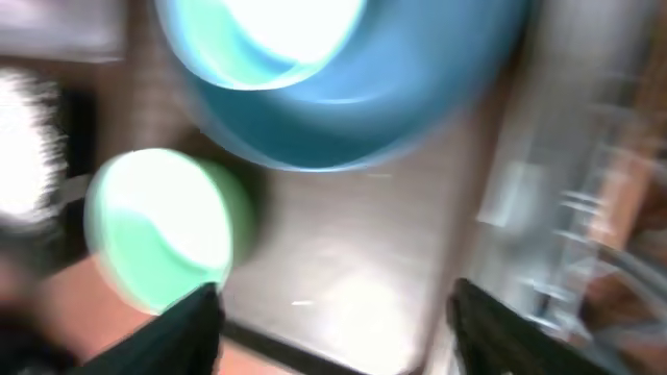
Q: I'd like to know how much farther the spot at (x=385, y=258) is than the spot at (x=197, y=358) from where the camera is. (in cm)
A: 15.1 centimeters
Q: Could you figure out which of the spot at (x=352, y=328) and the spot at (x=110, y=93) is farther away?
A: the spot at (x=110, y=93)
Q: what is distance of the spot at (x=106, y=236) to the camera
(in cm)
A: 26.3 centimeters
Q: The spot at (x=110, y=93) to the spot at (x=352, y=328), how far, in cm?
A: 29.9 centimeters
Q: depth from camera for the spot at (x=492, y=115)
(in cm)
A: 19.9 centimeters
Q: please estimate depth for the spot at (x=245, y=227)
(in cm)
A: 25.3 centimeters
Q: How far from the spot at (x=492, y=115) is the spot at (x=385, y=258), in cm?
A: 11.4 centimeters
